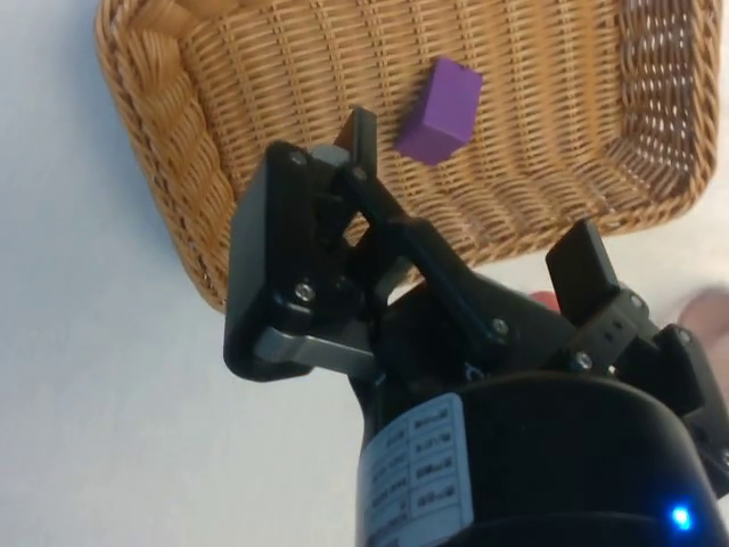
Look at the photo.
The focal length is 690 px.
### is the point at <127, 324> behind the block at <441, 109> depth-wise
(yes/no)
yes

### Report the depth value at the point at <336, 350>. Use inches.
About 5.9 inches from the camera.

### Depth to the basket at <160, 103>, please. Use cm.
Roughly 35.5 centimetres from the viewpoint.

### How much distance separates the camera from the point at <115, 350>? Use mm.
Looks like 480 millimetres.

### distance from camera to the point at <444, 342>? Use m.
Roughly 0.150 metres from the viewpoint.

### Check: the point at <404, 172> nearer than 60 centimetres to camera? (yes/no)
yes

